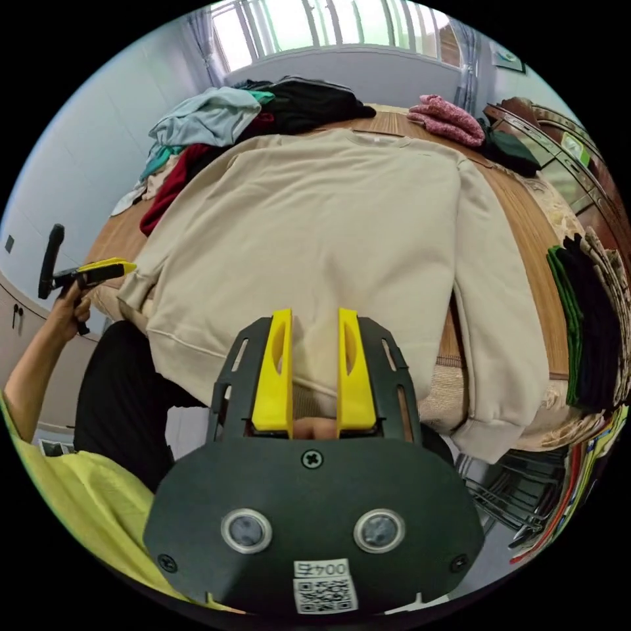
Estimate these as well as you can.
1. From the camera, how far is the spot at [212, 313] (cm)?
Around 24.7 centimeters.
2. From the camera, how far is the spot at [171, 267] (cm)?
Around 28.7 centimeters.
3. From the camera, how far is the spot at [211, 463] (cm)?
Around 4.2 centimeters.
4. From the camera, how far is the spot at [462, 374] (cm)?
Around 17.4 centimeters.
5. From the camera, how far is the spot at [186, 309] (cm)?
Around 25.6 centimeters.
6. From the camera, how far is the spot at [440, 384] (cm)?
Around 17.8 centimeters.
